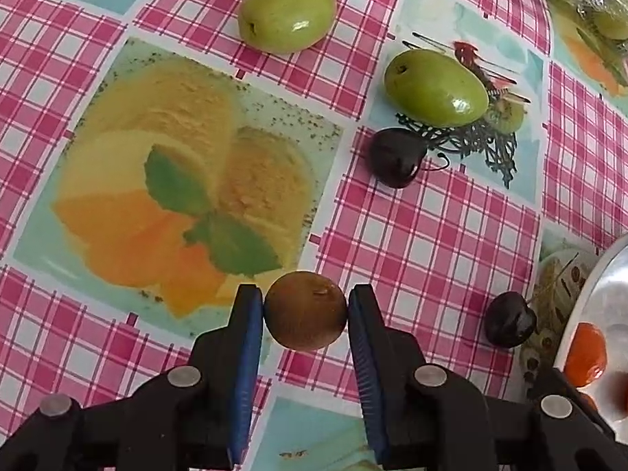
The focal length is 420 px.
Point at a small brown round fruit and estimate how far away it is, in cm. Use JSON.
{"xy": [304, 305], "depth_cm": 11.8}
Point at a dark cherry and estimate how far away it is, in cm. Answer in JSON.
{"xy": [510, 320], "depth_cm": 17.6}
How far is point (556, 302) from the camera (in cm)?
20.8
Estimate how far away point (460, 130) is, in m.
0.220
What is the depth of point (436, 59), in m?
0.185
